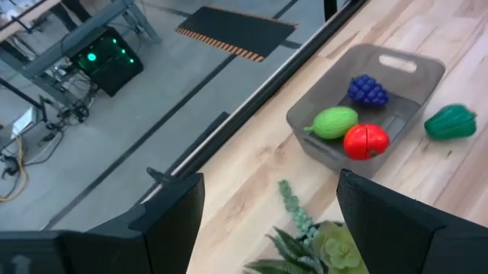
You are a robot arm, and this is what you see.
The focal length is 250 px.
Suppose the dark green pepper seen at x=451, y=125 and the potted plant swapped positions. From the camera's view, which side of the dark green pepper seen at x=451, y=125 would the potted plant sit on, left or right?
right
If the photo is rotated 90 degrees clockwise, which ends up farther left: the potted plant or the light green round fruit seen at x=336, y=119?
the potted plant
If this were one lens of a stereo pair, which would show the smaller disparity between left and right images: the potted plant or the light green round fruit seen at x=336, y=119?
the light green round fruit
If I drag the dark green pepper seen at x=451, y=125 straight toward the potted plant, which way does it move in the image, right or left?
left
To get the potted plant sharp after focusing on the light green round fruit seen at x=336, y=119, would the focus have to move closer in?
yes
